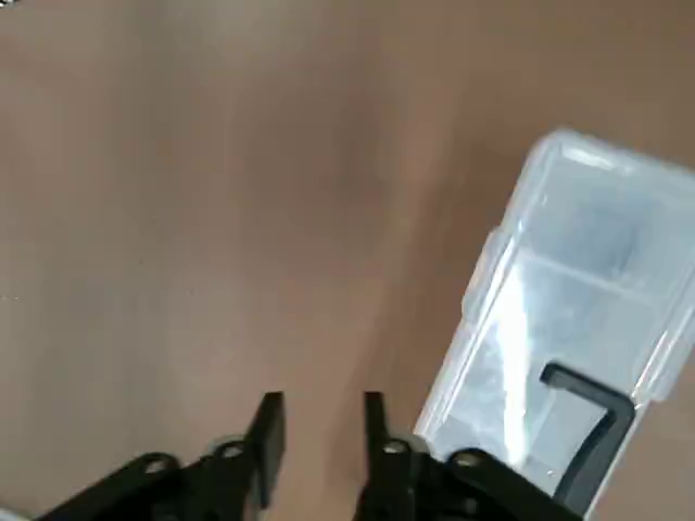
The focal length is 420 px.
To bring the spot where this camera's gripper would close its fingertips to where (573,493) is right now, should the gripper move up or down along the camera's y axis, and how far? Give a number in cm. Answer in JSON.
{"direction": "down", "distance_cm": 8.1}

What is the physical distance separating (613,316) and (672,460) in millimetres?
143

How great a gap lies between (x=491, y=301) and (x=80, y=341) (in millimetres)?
533

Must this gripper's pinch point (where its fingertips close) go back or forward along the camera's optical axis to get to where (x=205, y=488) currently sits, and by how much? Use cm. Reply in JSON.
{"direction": "back", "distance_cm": 6.8}

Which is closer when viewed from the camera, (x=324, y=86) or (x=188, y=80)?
(x=324, y=86)

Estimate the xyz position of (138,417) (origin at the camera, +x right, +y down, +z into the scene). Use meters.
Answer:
(-0.261, 0.192, 0.518)

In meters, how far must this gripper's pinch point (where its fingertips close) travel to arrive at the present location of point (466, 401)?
0.16

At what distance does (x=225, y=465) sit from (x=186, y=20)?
20.36 inches

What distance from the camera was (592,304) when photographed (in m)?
0.27

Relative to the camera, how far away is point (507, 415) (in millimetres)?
280

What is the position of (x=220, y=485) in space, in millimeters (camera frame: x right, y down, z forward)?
(-28, 48, 90)

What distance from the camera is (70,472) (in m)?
0.57

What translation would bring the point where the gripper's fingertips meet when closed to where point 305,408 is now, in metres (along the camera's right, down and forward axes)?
(-0.036, 0.095, 0.273)

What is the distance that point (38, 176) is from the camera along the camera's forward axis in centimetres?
57.6

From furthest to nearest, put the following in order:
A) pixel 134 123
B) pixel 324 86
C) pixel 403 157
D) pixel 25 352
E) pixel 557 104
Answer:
pixel 25 352
pixel 134 123
pixel 324 86
pixel 403 157
pixel 557 104

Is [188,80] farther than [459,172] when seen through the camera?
Yes

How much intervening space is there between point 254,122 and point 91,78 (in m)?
0.26

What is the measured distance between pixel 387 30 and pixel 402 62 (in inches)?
1.36

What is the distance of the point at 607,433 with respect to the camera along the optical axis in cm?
23.8

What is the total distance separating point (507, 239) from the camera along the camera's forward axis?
0.27 metres

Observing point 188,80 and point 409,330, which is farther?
point 188,80

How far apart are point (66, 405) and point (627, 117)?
28.08 inches

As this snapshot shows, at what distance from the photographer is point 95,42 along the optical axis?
0.53m

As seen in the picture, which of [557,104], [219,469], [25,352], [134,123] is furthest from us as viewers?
[25,352]

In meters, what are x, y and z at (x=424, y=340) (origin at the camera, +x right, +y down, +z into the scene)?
(0.068, 0.071, 0.381)

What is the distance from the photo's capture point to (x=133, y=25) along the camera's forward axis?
504 mm

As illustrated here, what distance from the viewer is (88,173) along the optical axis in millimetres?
540
